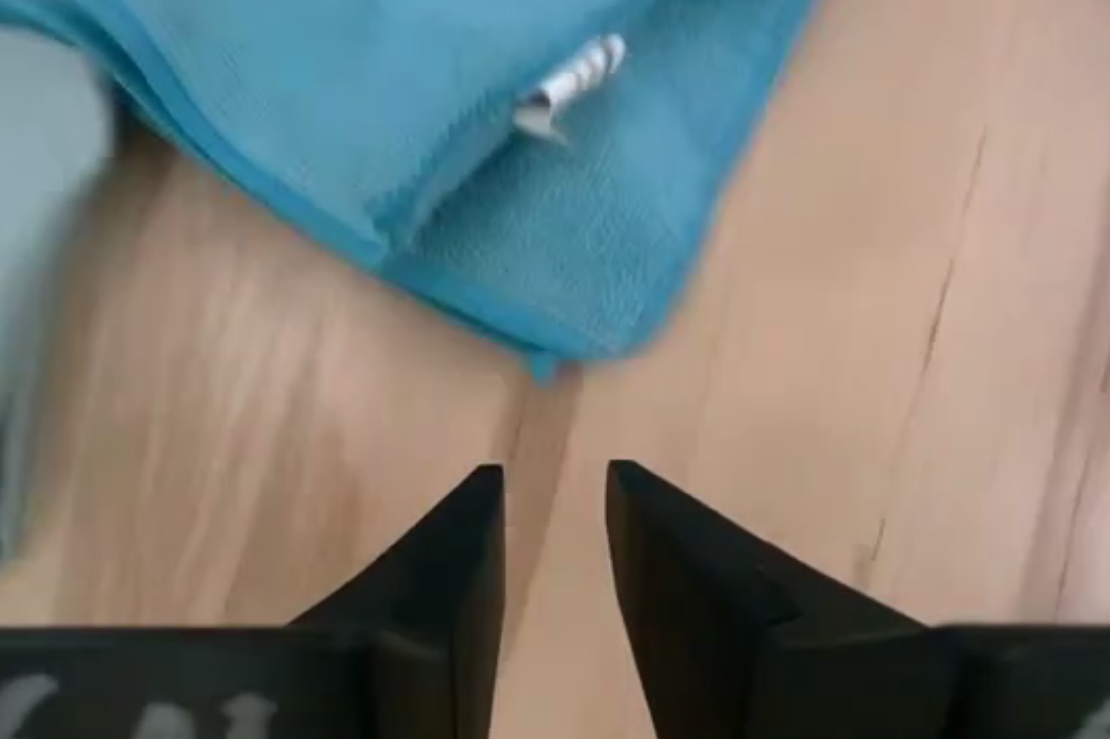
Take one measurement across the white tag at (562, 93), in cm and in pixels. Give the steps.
Actual span ≈ 2.5 cm
Edge pixels: (533, 135), (602, 37)
Apparent span = √((602 - 533)² + (135 - 37)²) = 120 px
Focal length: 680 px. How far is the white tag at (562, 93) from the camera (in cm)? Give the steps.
Depth = focal length × actual span / apparent span = 680 × 2.5 / 120 = 14.2 cm
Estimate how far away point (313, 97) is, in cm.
14.0
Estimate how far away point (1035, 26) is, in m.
0.152
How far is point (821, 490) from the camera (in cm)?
14.8
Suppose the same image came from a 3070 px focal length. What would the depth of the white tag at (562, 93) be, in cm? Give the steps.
Depth = focal length × actual span / apparent span = 3070 × 2.5 / 120 = 64.0 cm
